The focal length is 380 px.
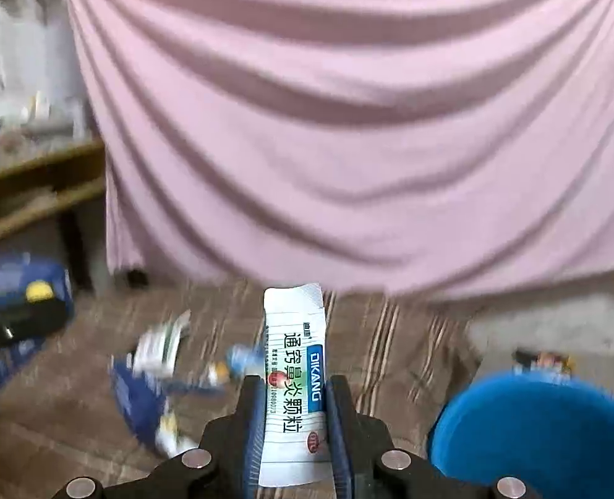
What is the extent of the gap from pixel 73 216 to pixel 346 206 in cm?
98.8

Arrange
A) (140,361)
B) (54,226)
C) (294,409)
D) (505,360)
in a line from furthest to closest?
(54,226) > (505,360) > (140,361) > (294,409)

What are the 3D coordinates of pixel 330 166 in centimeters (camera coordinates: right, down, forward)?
(6.0, -21.0, 94.7)

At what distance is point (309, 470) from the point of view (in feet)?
0.319

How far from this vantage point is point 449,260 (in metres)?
0.930

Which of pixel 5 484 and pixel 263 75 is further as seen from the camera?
pixel 263 75

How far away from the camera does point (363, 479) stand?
0.226 feet

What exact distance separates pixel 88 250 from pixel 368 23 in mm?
1197

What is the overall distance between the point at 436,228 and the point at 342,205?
0.808 ft

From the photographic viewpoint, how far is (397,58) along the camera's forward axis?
83.7cm

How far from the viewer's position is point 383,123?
0.898m

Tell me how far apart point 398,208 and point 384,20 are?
19.04 inches

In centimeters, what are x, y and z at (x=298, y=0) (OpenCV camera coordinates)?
(-1.2, -62.4, 80.4)

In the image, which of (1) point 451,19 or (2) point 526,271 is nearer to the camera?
(1) point 451,19

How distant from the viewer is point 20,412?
248 millimetres

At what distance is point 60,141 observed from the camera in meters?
0.899

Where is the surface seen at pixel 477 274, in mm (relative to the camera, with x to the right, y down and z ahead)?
(450, 57, 933)

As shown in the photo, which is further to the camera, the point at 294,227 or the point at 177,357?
the point at 294,227

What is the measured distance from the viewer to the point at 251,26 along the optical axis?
2.815ft

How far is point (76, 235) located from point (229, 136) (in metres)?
0.754

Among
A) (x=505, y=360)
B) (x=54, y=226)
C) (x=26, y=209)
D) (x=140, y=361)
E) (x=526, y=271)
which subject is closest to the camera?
(x=140, y=361)

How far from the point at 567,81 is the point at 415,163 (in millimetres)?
499

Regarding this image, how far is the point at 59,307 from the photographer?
0.152 meters
